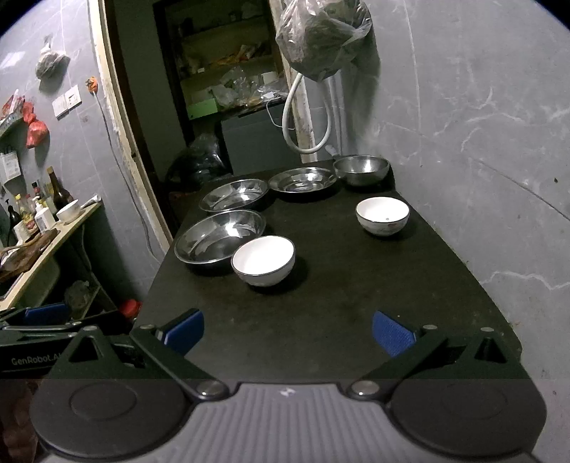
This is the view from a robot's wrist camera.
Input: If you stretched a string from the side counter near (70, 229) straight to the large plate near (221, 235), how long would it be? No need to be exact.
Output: 792 millimetres.
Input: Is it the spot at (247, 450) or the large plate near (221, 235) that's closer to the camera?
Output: The spot at (247, 450).
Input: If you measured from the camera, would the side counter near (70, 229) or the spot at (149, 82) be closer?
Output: The side counter near (70, 229).
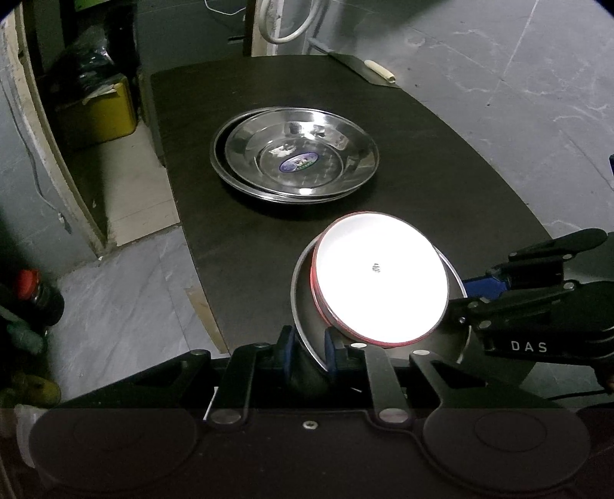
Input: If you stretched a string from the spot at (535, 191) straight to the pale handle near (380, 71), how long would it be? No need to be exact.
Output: 399 millimetres.
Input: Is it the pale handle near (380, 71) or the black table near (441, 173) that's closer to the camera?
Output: The black table.
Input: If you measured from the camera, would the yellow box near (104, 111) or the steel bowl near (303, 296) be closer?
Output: The steel bowl.
